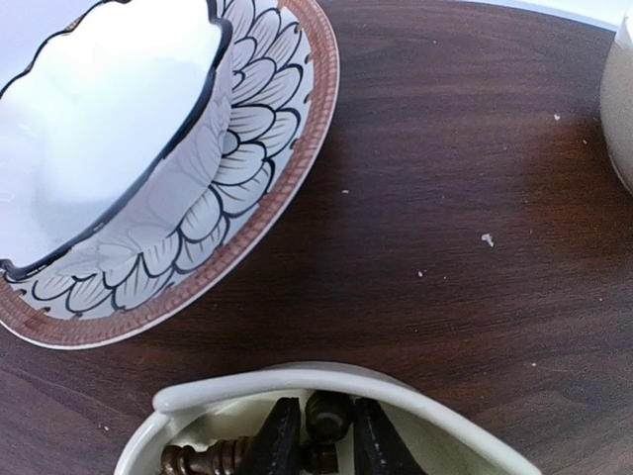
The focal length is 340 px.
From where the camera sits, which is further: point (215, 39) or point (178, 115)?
point (178, 115)

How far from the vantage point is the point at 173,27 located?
0.401 feet

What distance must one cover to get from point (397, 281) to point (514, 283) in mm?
49

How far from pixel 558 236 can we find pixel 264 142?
131 millimetres

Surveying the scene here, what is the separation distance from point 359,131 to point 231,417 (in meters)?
0.123

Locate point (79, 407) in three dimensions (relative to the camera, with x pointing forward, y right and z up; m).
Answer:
(0.113, -0.112, -0.080)

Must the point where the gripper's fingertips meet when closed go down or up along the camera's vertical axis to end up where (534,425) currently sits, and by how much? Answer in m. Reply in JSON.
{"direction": "down", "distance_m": 0.021}

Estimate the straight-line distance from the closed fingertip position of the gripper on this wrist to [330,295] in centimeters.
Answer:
4.4

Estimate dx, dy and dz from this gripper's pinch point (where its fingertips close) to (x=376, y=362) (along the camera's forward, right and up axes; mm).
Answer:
(22, 18, 9)

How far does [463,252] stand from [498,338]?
0.121ft

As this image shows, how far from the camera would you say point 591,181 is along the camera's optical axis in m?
0.128

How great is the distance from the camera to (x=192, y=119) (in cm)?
8.1

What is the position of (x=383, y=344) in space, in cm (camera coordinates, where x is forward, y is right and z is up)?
(11.5, 2.2, -4.0)

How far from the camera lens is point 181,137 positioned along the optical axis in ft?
0.266

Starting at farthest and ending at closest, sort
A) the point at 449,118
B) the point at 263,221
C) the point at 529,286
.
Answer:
the point at 449,118 → the point at 529,286 → the point at 263,221

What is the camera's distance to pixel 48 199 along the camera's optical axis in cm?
12.6

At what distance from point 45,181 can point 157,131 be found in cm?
7.1

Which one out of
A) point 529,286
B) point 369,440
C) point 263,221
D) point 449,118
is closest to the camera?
point 369,440

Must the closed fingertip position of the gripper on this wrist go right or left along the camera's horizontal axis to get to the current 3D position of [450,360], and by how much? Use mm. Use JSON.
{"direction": "right", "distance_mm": 46}

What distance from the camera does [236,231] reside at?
0.100 metres

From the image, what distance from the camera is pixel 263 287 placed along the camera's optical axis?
125 millimetres

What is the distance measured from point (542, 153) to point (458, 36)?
8.5cm

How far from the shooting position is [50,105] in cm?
12.9

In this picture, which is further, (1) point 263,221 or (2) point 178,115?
(2) point 178,115

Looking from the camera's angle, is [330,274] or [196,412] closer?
[196,412]

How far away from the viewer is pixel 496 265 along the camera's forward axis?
121 mm

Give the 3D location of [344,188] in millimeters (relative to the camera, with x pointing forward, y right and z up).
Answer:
(135, 9, 19)
